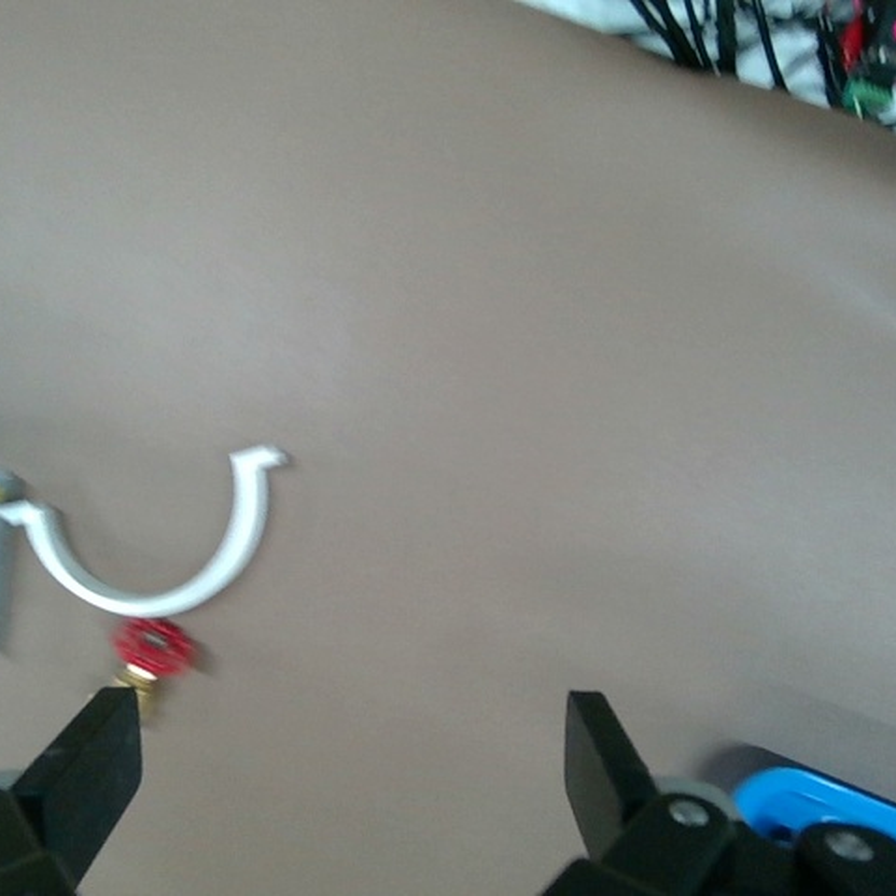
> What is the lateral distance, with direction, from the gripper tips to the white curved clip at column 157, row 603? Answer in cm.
15.7 to the left
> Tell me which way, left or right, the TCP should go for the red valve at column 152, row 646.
left
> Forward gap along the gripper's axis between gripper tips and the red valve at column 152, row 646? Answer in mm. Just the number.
309
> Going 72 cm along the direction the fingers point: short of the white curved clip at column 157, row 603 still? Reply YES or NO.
NO
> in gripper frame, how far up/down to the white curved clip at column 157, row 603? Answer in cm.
7.0 down
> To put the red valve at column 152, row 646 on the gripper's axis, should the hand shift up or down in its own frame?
down
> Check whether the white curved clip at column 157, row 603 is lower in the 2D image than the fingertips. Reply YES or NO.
NO
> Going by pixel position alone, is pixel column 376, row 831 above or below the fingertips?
below
